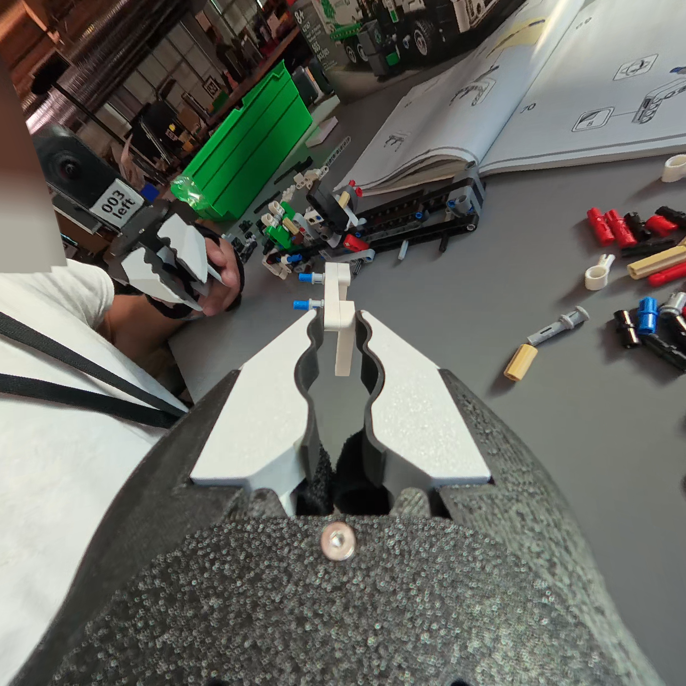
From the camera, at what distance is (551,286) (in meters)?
0.144

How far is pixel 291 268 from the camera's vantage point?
31.5 centimetres

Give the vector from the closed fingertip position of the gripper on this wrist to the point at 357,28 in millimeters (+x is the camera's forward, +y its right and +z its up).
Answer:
(231, 21, 404)

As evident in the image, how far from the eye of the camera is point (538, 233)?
16.2cm

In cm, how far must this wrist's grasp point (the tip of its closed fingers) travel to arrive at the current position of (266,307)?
18.3

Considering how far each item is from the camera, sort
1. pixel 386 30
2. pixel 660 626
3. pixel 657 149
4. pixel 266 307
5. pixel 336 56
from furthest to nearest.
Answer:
1. pixel 336 56
2. pixel 386 30
3. pixel 266 307
4. pixel 657 149
5. pixel 660 626

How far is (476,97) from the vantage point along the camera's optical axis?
0.219m

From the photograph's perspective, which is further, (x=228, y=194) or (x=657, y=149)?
(x=228, y=194)

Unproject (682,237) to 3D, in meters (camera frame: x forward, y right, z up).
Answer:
(0.120, 0.142, 0.044)

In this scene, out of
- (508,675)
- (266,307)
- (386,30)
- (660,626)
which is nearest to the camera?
(508,675)

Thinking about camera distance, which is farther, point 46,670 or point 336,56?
point 336,56

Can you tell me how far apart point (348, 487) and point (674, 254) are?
174 millimetres

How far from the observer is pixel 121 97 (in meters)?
4.616

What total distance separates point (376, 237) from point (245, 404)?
200mm

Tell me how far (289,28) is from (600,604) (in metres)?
5.696

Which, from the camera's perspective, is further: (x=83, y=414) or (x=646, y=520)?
(x=83, y=414)

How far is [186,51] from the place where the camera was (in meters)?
4.750

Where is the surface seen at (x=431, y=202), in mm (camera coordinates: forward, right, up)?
(202, 62, 99)

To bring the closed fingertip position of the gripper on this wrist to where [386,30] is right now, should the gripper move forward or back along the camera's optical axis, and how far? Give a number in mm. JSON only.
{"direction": "forward", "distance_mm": 212}

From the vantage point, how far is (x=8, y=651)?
14.2 centimetres

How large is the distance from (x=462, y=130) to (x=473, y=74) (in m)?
0.079

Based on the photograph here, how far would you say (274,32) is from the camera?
397.3cm

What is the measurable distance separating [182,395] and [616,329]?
0.558 meters

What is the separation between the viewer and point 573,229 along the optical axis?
0.151 metres

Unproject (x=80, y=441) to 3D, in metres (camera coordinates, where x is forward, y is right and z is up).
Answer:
(0.210, -0.192, -0.072)

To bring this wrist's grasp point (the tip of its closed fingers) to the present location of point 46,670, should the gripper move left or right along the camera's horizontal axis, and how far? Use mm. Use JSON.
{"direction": "left", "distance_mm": 40}

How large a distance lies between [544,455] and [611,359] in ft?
0.154
